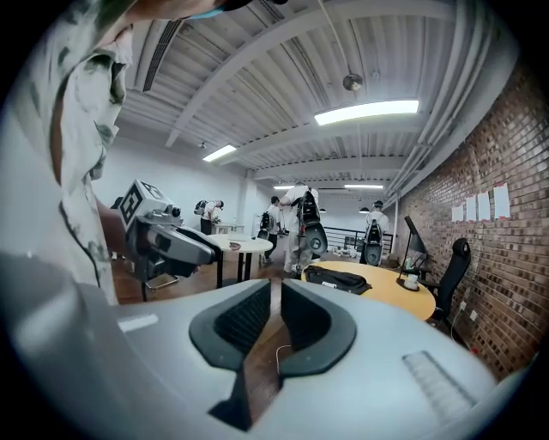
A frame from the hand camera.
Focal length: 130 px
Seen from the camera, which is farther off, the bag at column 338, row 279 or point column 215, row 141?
Point column 215, row 141
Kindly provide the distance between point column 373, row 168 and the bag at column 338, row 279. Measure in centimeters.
332.3 cm
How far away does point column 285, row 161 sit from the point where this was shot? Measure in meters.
4.092 m
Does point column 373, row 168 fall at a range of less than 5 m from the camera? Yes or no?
Yes
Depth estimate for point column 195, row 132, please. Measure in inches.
104.3 in
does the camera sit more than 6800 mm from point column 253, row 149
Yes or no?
No
